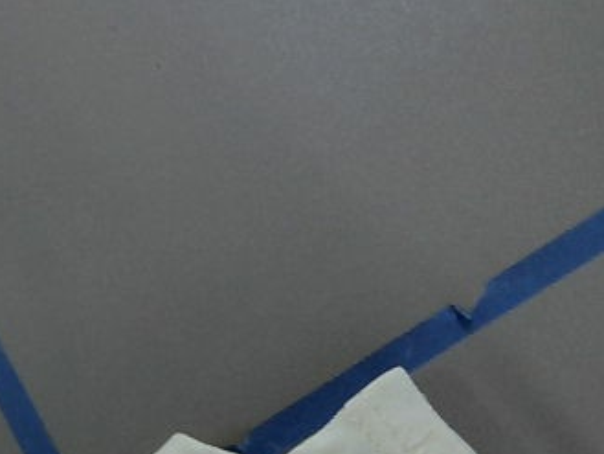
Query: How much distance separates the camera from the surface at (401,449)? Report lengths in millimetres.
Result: It's about 227 mm away.
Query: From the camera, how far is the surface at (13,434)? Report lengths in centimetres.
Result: That's 25.3 cm.
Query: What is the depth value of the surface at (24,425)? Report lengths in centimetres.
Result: The depth is 25.3 cm.
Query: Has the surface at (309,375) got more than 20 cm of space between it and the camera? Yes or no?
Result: Yes.
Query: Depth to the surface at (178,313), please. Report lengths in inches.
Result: 10.0 in.
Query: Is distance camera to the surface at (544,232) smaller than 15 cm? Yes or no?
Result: No.
